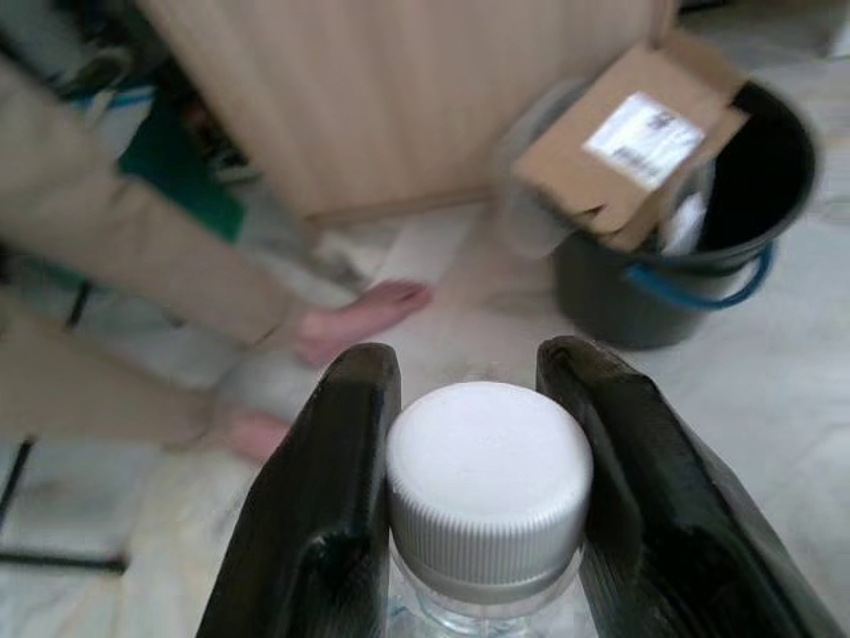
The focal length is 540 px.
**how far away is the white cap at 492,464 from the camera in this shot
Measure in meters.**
0.070 m

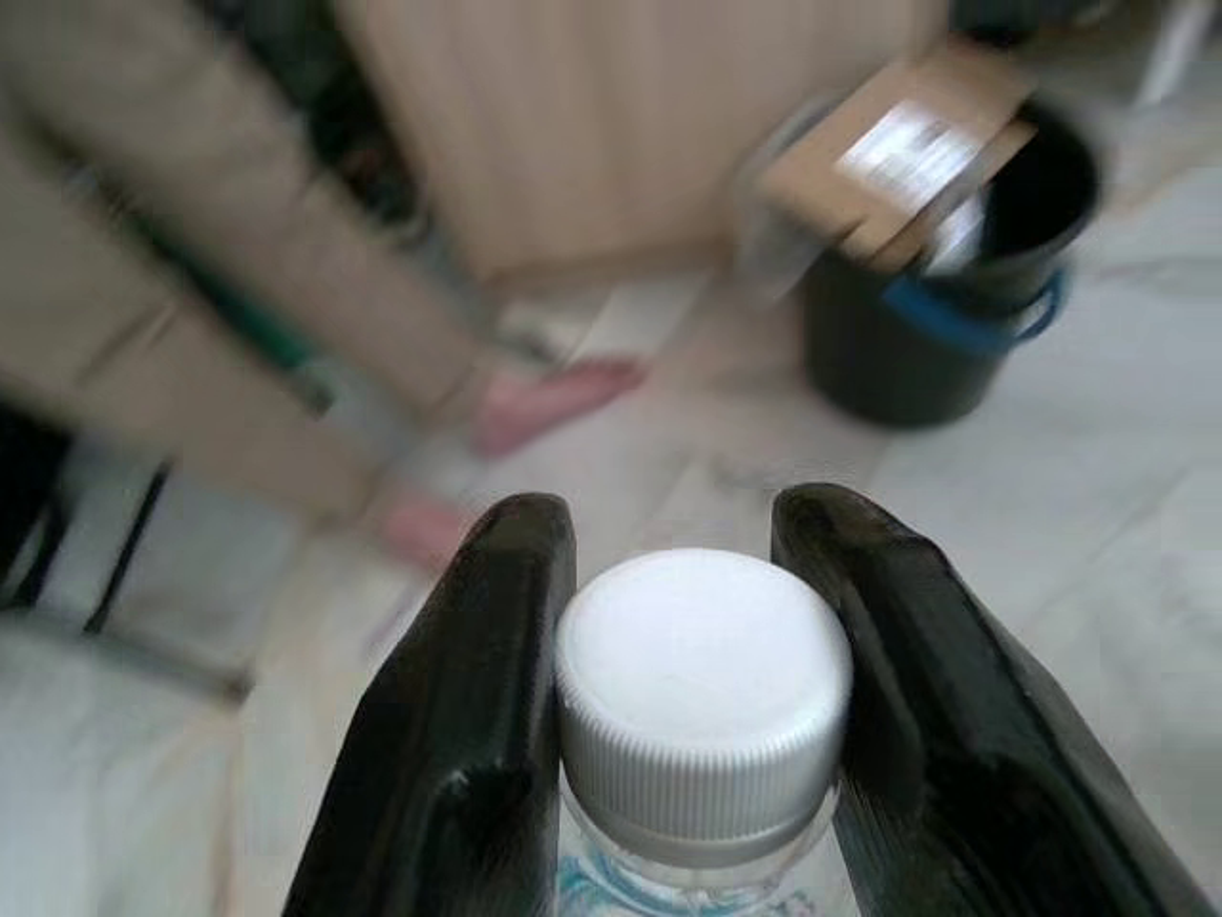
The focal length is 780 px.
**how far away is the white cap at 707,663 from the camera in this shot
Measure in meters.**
0.070 m

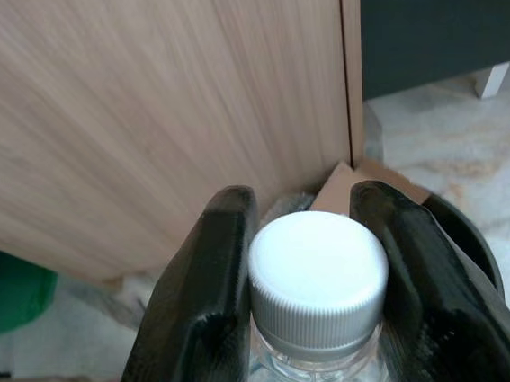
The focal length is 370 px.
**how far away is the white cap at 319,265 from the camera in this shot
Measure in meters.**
0.070 m

